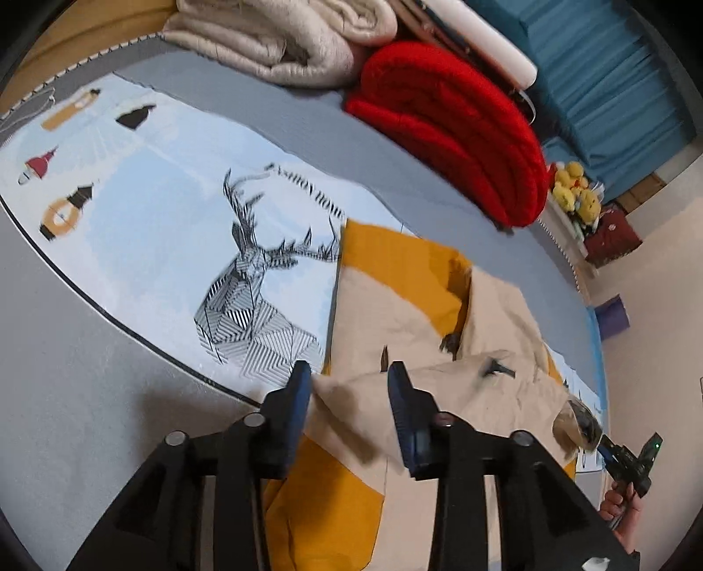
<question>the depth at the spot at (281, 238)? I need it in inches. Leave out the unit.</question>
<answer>11.1</answer>
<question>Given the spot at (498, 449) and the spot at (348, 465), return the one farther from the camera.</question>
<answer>spot at (348, 465)</answer>
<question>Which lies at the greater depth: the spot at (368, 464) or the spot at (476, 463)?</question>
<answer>spot at (368, 464)</answer>
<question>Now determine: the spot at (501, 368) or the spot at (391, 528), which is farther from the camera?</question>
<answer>spot at (501, 368)</answer>
